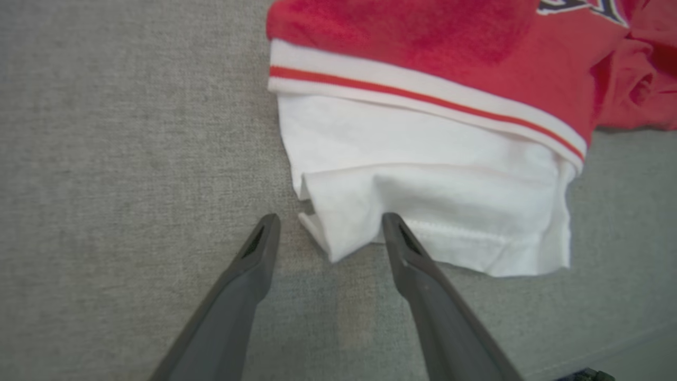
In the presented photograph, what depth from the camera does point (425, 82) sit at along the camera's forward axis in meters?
0.114

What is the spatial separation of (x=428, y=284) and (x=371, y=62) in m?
0.091

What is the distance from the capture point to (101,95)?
0.310ft

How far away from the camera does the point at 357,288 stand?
0.104m

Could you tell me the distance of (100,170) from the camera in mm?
89

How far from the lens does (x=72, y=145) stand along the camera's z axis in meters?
0.088

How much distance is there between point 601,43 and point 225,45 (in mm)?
187

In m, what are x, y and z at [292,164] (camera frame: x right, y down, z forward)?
(-0.020, -0.016, 0.105)

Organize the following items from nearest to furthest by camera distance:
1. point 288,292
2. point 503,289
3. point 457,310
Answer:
point 457,310 → point 288,292 → point 503,289

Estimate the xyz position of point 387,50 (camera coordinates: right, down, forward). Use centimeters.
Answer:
(2.0, -6.5, 10.8)

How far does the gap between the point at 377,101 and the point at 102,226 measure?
0.372ft

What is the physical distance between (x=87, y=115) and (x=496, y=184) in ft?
0.523

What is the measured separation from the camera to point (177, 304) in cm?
8.8

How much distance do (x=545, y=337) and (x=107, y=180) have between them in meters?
0.200

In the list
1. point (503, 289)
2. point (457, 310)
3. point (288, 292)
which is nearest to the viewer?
point (457, 310)

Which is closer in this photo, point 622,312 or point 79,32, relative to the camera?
point 79,32

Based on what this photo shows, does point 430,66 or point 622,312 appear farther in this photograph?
point 622,312

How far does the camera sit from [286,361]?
0.097 meters

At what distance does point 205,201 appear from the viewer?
0.314 ft

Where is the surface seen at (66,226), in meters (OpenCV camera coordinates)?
(-0.094, 0.008, 0.083)

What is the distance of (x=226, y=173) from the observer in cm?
9.9

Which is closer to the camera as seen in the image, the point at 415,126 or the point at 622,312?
the point at 415,126

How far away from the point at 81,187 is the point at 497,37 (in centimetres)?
18.1
